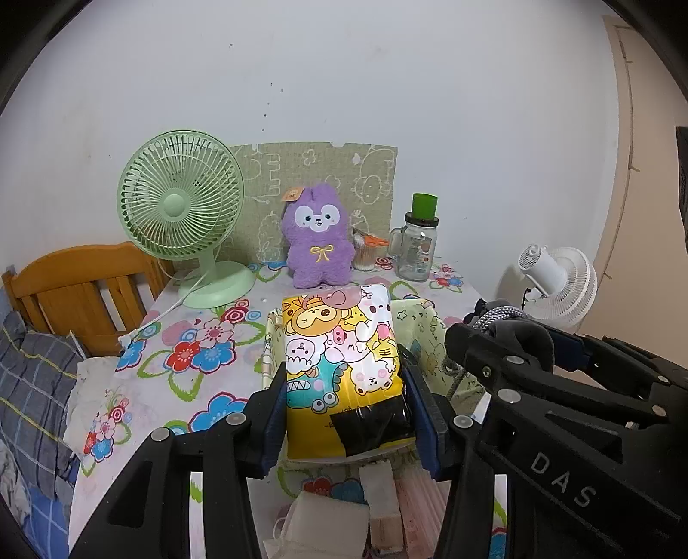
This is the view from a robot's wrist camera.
After swapping the positions of the cartoon-printed tissue pack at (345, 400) and the white fan at (562, 274) in an editor, which side of the cartoon-printed tissue pack is the white fan at (562, 274) on, left or right? left
Reading the image from its top edge downward, does the cartoon-printed tissue pack come after the green fan at (180, 195)? yes
An arrow in the image starts at the cartoon-printed tissue pack and ends at the white fan at (562, 274). Ignoring vertical movement, which way does it point, left or right? right
If the robot collected items in top-down order as shown in the photo, which of the white fan at (562, 274) or the cartoon-printed tissue pack would be collected earlier? the white fan
